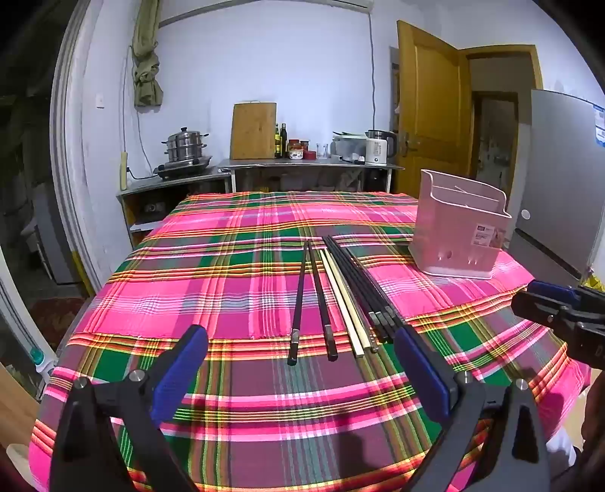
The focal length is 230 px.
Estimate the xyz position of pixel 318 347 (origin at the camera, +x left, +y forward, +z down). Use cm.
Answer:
(-1.8, 20.2, 7.9)

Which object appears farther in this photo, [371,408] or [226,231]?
[226,231]

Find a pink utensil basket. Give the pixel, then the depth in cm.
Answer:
[459, 223], 26.1 cm

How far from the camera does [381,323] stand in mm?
219

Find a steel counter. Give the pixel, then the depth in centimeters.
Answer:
[302, 164], 125.7 centimeters

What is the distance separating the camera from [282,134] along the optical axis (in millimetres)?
1512

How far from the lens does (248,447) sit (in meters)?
0.118

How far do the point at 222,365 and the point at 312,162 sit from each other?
1335 mm

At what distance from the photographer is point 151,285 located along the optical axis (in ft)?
0.885

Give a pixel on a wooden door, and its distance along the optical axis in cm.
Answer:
(427, 106), 125.8 cm

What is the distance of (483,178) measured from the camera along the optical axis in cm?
264.6

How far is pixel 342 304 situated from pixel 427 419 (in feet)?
0.499

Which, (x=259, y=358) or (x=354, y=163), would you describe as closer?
(x=259, y=358)

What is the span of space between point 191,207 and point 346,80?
1.647m

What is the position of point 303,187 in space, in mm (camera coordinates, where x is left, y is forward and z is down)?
(-31, 1662, -540)

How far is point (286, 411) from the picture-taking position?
0.480ft

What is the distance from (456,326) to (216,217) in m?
0.484

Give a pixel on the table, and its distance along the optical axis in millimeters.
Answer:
(226, 265), 322 millimeters

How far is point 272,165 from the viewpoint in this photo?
1.237m

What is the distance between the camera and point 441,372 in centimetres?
6.4

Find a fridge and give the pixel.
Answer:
(563, 170)

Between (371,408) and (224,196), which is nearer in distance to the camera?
(371,408)
